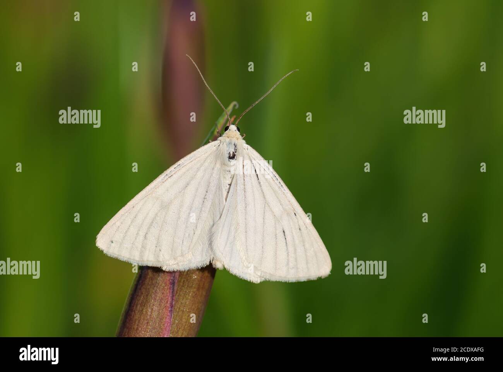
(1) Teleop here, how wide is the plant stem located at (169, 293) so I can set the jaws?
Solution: About 0.4 inches.
